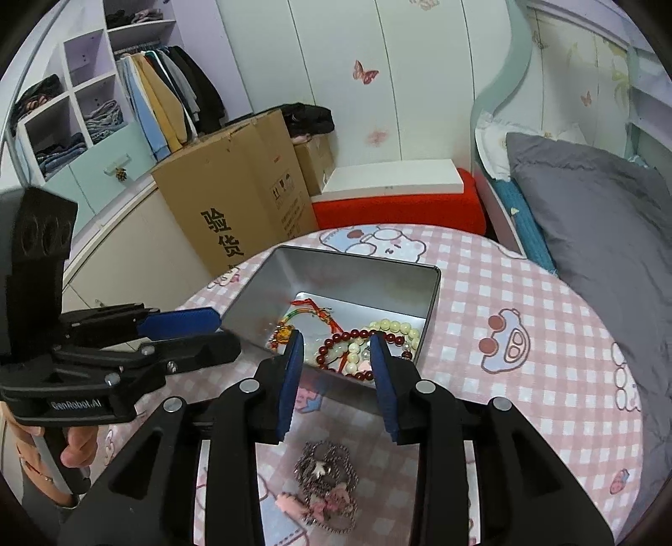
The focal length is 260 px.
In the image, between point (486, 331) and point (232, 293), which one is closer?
point (486, 331)

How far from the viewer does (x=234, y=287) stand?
0.304 m

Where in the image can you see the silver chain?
(325, 468)

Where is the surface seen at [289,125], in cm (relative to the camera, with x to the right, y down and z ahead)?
(-18.8, -60.1, 92.6)

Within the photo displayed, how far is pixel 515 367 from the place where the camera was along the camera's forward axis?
160mm

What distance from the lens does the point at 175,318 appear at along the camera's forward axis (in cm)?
14.6

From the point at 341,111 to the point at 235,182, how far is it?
0.741 m

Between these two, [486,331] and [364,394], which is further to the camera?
[486,331]

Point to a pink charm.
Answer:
(289, 502)

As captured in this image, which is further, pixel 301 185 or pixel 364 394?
pixel 301 185

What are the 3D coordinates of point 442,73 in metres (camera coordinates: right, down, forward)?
(0.489, -0.910, 0.843)

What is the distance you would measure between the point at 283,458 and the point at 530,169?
1.072m

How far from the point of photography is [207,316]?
159 millimetres

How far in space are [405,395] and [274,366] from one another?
0.048 meters

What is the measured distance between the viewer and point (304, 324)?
24.1 cm

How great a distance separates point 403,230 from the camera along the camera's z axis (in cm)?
30.2

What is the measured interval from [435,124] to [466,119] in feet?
0.536

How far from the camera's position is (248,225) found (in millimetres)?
823

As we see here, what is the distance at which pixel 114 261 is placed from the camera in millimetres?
639
